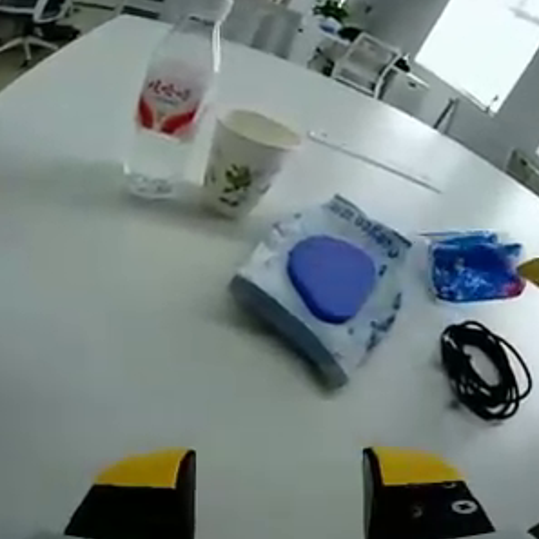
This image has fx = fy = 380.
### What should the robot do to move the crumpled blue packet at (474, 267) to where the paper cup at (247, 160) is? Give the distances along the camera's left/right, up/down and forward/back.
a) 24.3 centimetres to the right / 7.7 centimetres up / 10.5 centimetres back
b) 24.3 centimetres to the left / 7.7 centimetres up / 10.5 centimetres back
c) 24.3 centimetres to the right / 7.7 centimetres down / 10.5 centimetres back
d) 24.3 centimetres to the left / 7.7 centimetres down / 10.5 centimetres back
b

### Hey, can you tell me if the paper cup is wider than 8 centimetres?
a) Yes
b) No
b

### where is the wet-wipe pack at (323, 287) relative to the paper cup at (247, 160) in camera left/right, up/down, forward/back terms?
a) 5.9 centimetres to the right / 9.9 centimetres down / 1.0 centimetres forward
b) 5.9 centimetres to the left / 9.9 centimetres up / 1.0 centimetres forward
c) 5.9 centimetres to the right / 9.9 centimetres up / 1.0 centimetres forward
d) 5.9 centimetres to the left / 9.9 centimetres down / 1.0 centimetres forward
a

